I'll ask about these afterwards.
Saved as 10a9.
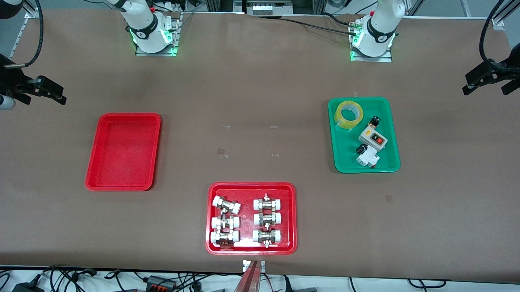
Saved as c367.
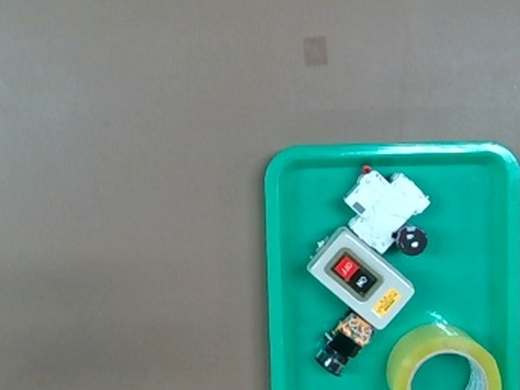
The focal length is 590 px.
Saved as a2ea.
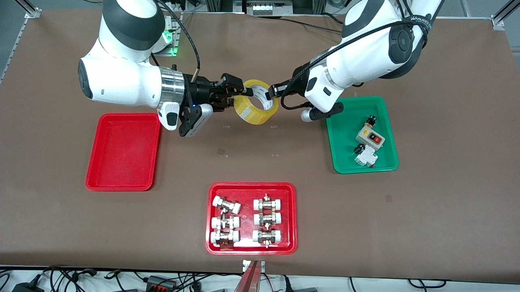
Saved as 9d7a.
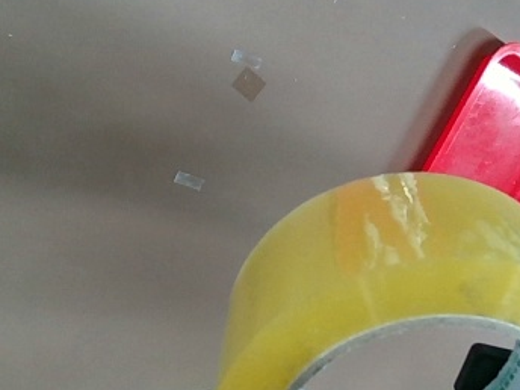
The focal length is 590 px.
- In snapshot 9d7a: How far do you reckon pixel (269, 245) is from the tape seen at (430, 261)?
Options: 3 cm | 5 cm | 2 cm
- 5 cm
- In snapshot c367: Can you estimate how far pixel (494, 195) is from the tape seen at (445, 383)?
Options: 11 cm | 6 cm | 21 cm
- 21 cm
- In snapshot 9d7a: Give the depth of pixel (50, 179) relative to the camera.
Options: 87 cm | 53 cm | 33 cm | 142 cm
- 53 cm
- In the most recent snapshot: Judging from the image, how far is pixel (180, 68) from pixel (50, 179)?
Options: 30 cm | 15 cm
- 15 cm
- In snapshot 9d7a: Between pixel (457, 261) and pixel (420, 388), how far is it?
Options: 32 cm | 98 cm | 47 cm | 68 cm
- 98 cm
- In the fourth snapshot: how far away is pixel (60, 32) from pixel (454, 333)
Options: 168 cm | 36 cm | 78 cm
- 78 cm
